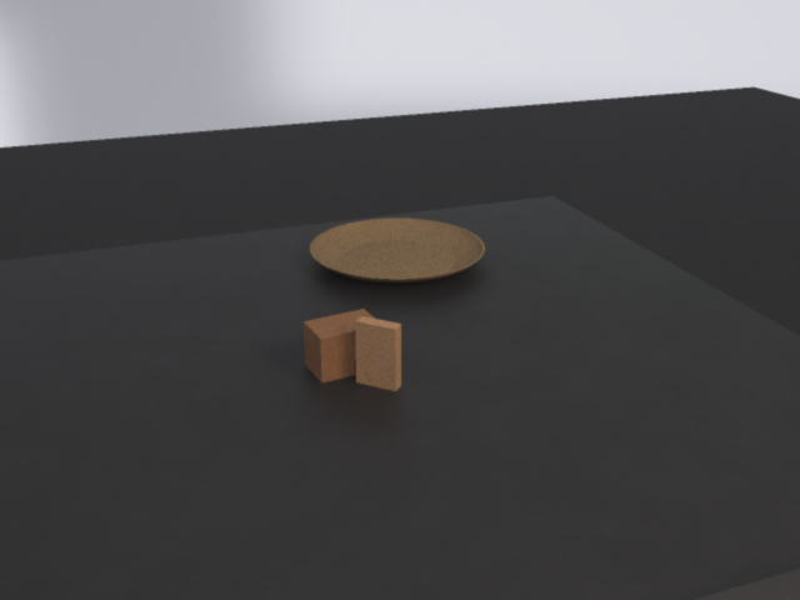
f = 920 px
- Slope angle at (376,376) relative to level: 90°
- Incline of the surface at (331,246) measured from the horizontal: 24°
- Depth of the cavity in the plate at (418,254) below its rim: 2 cm
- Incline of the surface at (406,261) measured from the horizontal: 0°
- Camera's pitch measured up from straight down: 66°
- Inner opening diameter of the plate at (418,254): 22 cm
